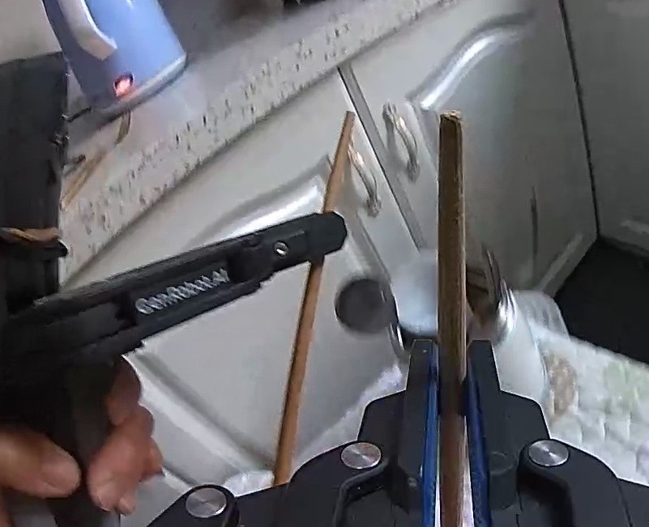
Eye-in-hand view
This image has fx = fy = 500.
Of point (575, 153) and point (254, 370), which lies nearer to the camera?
point (254, 370)
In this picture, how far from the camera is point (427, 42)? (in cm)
56.4
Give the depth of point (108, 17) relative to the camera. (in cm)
52.5
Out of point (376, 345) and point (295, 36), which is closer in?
point (295, 36)
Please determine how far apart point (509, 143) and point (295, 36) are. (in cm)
40.1
